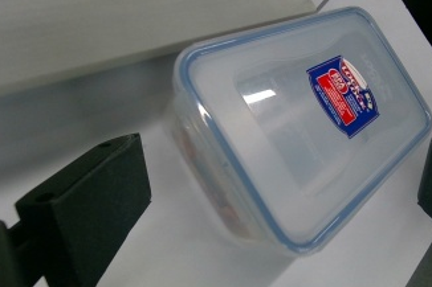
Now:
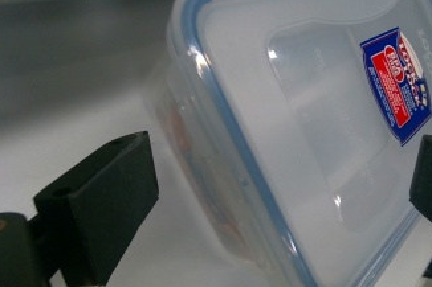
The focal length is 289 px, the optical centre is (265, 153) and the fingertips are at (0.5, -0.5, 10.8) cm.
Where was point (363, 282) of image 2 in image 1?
[324, 233]
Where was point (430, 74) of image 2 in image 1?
[374, 85]
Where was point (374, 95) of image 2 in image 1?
[321, 105]
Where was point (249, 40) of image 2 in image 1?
[224, 79]
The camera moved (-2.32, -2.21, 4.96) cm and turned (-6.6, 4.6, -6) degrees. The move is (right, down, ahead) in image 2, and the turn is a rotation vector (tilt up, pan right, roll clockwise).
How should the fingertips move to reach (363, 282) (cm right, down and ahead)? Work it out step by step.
Match in image 1: (324, 233)
Lens distortion: small
Without the rotation = (324, 233) rotated by (6.6, -4.6, 6) degrees = (292, 202)
Parallax in y = 202 - 282 = -80 px
Pixels from centre = 202 - 153 = 49 px
Depth = (focal length × move down - pixels from centre × move ahead) / parallax = (289 × (-2.21) - 49 × 4.96) / (-80) = (-638.69 - 243.04) / (-80) = -881.73 / (-80) = 11.0 cm
Right of the camera = (x - centre x) × depth / focal length = (363 - 265) × 11.0 / 289 = 3.7 cm
Down from the camera = (y - centre y) × depth / focal length = (282 - 153) × 11.0 / 289 = 4.9 cm
Offset = (right, down, depth) - fingertips = (3.7, 4.9, 11.0) - (0.5, -0.5, 10.8) = (3.2, 5.4, 0.2) cm
Is that point where the fingertips would close? no
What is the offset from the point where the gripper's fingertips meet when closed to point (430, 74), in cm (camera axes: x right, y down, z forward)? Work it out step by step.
Match in image 1: (374, 85)
Lens distortion: small
Without the rotation = (374, 85) rotated by (6.6, -4.6, 6) degrees = (359, 62)
Parallax in x = 359 - 430 = -71 px
Pixels from centre = 359 - 265 = 94 px
Depth = (focal length × move right - pixels from centre × move ahead) / parallax = (289 × (-2.32) - 94 × 4.96) / (-71) = (-670.48 - 466.24) / (-71) = -1136.72 / (-71) = 16.0 cm
Right of the camera = (x - centre x) × depth / focal length = (430 - 265) × 16.0 / 289 = 9.1 cm
Down from the camera = (y - centre y) × depth / focal length = (74 - 153) × 16.0 / 289 = -4.4 cm
Offset = (right, down, depth) - fingertips = (9.1, -4.4, 16.0) - (0.5, -0.5, 10.8) = (8.6, -3.9, 5.2) cm
Is that point where the fingertips would close? no
